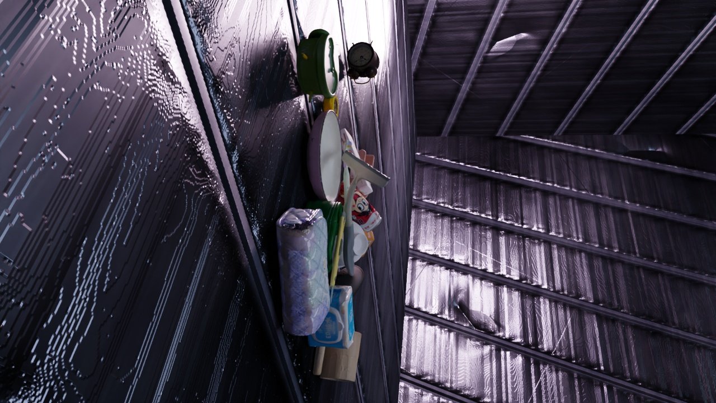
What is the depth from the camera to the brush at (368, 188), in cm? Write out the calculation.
Edge pixels: (366, 151), (364, 196)
Real span across the line of sight ≈ 12.2 cm
Span in the image = √((366 - 364)² + (196 - 151)²) = 45 px
Focal length ≈ 510 px
Depth = focal length × real span / span in the image = 510 × 12.2 / 45 = 138.3 cm
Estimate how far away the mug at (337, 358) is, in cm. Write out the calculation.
Edge pixels: (354, 332), (354, 381)
Real span across the line of sight ≈ 10.8 cm
Span in the image = 381 - 332 = 49 px
Depth = focal length × real span / span in the image = 510 × 10.8 / 49 = 112.4 cm
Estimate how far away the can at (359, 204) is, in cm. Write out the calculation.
Edge pixels: (341, 183), (378, 225)
Real span across the line of sight ≈ 12.8 cm
Span in the image = √((378 - 341)² + (225 - 183)²) = 56 px
Depth = focal length × real span / span in the image = 510 × 12.8 / 56 = 116.6 cm
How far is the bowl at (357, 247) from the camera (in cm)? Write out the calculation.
Edge pixels: (358, 224), (339, 268)
Real span across the line of sight ≈ 10.6 cm
Span in the image = √((358 - 339)² + (268 - 224)²) = 48 px
Depth = focal length × real span / span in the image = 510 × 10.6 / 48 = 112.6 cm
